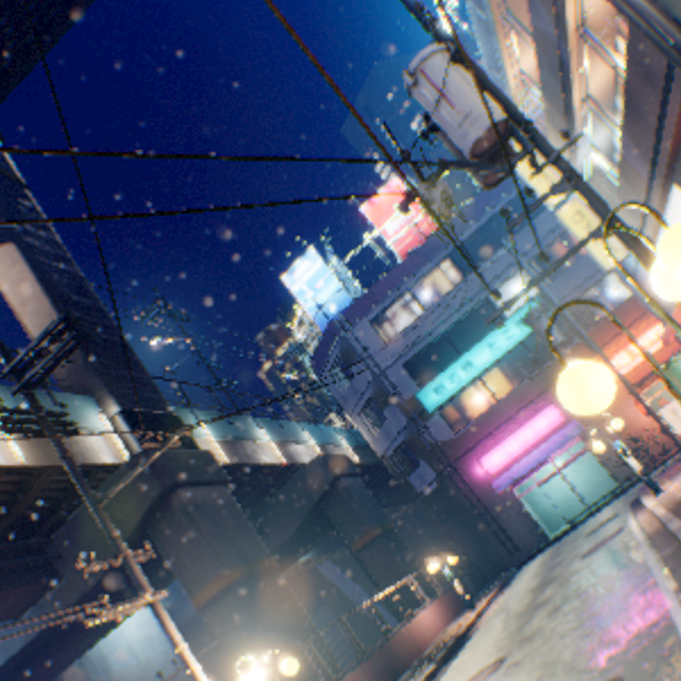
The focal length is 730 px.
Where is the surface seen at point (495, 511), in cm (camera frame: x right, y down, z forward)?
(770, 862, 3495)

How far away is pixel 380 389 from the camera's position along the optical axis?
38.0 metres

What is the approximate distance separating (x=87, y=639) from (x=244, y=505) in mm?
10717

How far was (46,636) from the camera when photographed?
21.3 meters

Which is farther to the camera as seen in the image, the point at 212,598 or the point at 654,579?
the point at 212,598

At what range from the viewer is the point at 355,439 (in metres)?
43.3

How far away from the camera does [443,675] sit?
15487 millimetres

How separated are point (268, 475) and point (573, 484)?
53.6ft

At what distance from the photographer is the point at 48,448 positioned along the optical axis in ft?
60.6

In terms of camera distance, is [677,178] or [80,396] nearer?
[677,178]

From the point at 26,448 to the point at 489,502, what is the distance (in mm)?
23619

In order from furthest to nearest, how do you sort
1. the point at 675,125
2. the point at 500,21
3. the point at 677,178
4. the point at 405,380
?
the point at 405,380 → the point at 500,21 → the point at 677,178 → the point at 675,125

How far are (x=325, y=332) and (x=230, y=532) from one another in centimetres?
1993

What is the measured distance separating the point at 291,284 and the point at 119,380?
2078 centimetres

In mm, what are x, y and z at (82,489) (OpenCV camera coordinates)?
(-4667, 2774, 13126)

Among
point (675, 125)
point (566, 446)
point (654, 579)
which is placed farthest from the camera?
point (566, 446)

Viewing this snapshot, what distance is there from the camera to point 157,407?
2344 cm

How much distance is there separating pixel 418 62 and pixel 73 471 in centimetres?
911

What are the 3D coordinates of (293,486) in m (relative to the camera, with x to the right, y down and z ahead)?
(-2.13, 6.98, 33.30)

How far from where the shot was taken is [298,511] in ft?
108

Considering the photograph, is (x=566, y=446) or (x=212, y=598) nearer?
(x=212, y=598)

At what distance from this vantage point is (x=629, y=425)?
33.8 metres

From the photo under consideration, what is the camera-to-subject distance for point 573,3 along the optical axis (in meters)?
14.0
